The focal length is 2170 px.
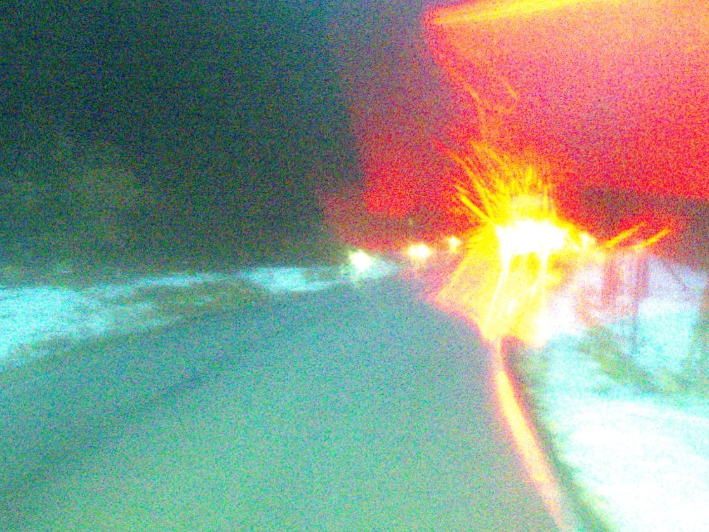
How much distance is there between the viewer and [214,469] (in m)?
14.3

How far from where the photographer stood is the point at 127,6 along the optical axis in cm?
7754

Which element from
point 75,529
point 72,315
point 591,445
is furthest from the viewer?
point 72,315

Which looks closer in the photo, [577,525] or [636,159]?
[577,525]

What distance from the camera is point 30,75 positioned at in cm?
7096

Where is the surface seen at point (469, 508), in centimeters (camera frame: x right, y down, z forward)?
(65, 135, 1225)

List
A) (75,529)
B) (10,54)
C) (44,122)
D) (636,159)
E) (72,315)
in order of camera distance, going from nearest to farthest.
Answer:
(75,529), (636,159), (72,315), (44,122), (10,54)

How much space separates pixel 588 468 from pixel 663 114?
417 inches

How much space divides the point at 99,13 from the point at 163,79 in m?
3.22

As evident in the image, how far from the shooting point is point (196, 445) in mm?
15265

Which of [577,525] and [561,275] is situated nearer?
[577,525]

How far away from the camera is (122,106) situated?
252 ft

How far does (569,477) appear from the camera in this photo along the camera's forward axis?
14.1 metres

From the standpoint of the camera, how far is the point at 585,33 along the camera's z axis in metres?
24.0

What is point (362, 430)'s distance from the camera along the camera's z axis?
56.6 feet

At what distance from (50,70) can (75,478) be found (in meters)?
58.3

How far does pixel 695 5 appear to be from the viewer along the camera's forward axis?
84.5 ft

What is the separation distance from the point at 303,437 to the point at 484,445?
140 centimetres

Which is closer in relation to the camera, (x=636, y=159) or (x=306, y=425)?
(x=306, y=425)

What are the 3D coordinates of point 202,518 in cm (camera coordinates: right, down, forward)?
(-83, 137, 1187)

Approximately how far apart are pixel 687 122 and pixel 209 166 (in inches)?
2053

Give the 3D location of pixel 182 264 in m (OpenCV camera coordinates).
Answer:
(-4.56, -0.05, 57.71)

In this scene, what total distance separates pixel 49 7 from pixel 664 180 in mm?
47152
